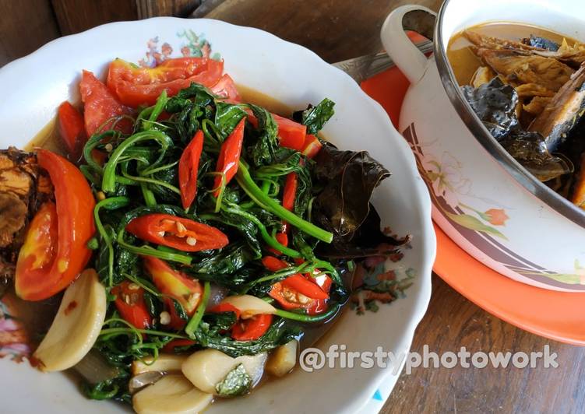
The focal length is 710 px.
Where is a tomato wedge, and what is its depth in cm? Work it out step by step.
Location: (65, 238)
Edge pixels: (41, 299), (72, 165)
Span in the image = √((72 - 41)² + (299 - 165)²) = 138 px
Actual span ≈ 5.0 cm
Distance = focal length · actual span / span in the image = 710 · 5.0 / 138 = 25.7 cm
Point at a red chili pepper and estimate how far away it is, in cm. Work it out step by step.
Location: (177, 233)
Edge pixels: (127, 224), (229, 241)
Span in the image = √((229 - 127)² + (241 - 224)²) = 103 px
Actual span ≈ 3.9 cm
Distance = focal length · actual span / span in the image = 710 · 3.9 / 103 = 26.9 cm
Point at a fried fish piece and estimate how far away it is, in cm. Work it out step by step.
Location: (526, 68)
Edge pixels: (476, 54), (569, 78)
Span in the image = √((569 - 476)² + (78 - 54)²) = 96 px
Actual span ≈ 4.1 cm
Distance = focal length · actual span / span in the image = 710 · 4.1 / 96 = 30.3 cm
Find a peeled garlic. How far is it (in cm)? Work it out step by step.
Location: (74, 324)
Edge pixels: (51, 370), (96, 274)
Span in the image = √((96 - 51)² + (370 - 274)²) = 106 px
Actual span ≈ 3.8 cm
Distance = focal length · actual span / span in the image = 710 · 3.8 / 106 = 25.5 cm
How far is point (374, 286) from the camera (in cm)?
28.5
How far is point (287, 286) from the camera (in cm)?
28.1
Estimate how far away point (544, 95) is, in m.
0.293
